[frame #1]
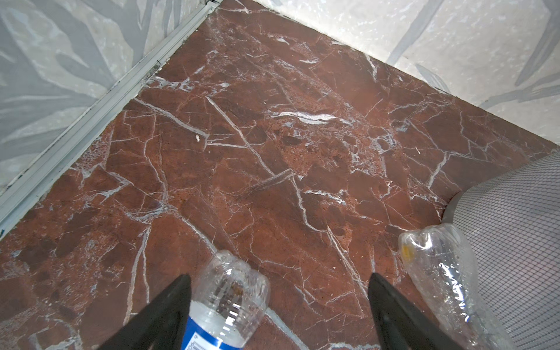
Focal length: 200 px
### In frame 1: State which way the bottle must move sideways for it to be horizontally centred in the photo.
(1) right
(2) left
(2)

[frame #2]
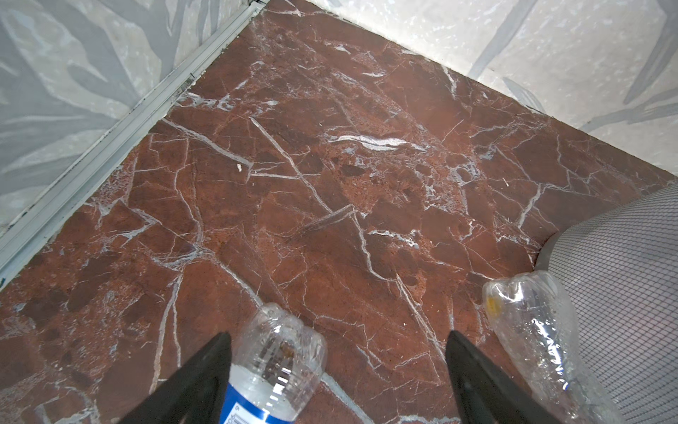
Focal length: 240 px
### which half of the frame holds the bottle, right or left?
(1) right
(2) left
(1)

